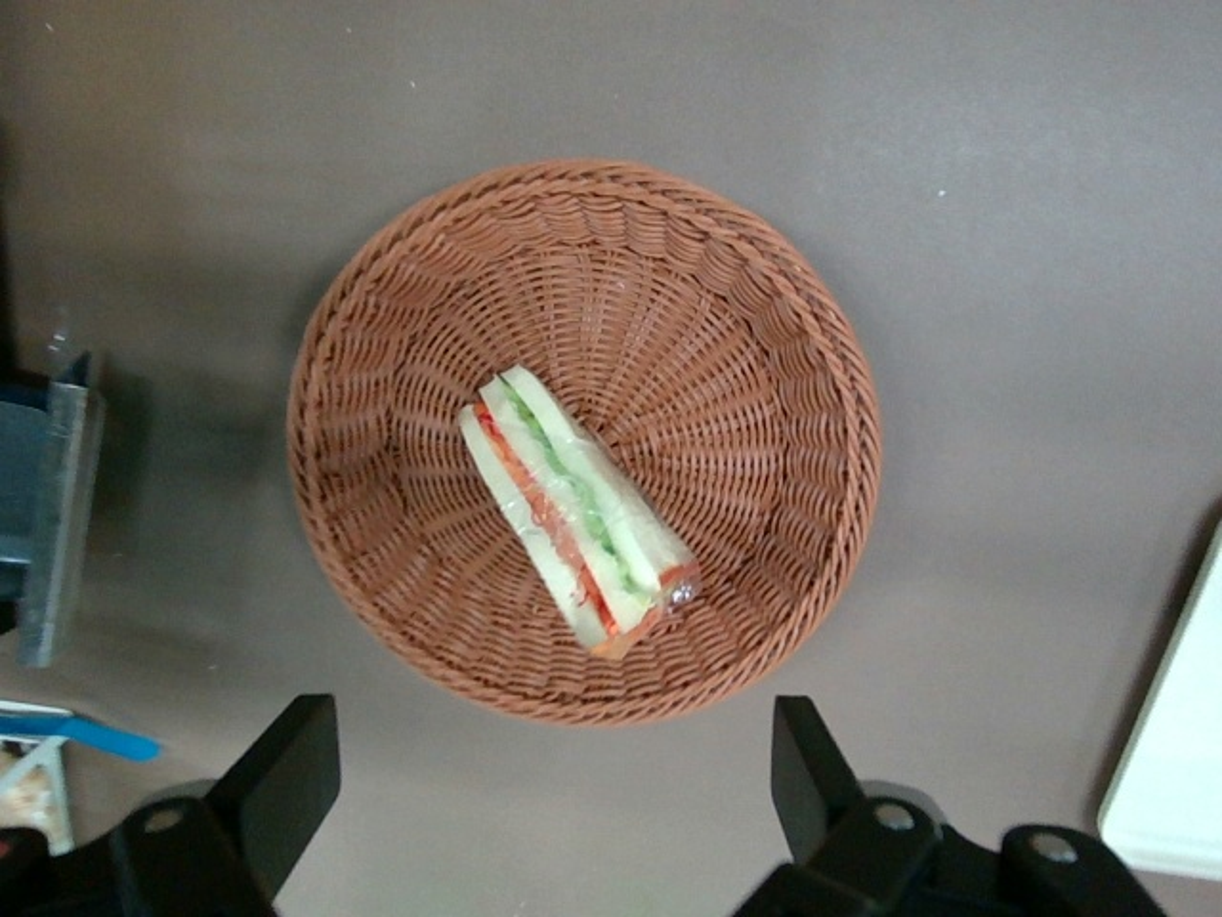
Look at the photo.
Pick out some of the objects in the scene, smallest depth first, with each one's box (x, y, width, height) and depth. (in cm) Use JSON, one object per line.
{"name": "wrapped sandwich", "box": [458, 367, 241, 292], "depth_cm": 31.8}
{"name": "brown wicker basket", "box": [288, 160, 592, 564], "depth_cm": 38.2}
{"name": "white plastic tray", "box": [1100, 525, 122, 356], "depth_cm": 46.6}

